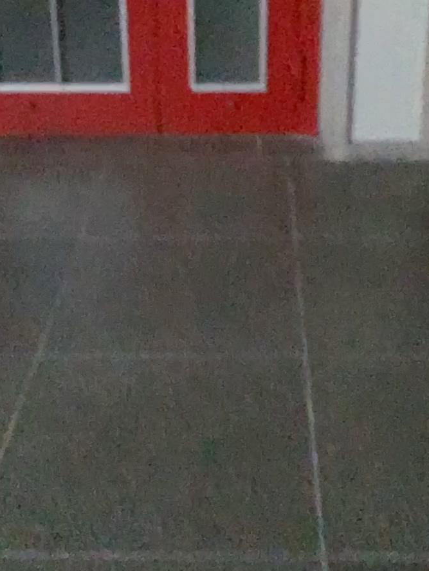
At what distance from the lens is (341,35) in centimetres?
359

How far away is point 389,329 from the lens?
2.69 meters

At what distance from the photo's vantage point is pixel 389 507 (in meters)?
2.10

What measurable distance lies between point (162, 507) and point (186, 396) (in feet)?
1.24

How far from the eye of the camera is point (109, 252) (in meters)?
3.10

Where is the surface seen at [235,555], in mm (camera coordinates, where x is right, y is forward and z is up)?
(39, 1987, -499)

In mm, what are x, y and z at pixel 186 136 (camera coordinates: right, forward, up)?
(-109, 3995, 583)

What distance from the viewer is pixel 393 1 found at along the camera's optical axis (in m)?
3.55

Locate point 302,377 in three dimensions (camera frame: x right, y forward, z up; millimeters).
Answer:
(210, 2496, -217)

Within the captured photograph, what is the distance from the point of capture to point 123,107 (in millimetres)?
4003

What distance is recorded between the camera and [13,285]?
2.92 metres

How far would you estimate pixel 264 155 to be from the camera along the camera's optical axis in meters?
3.79

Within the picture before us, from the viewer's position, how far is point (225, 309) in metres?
2.79
